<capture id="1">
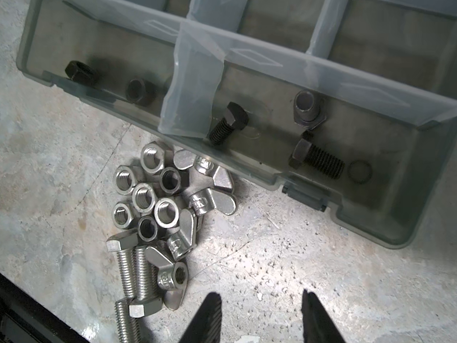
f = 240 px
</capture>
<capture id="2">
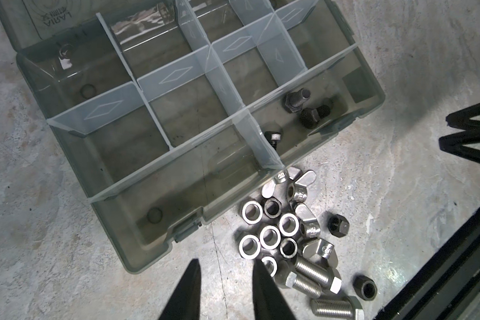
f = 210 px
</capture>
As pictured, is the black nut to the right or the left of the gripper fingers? right
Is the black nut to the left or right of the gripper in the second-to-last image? left
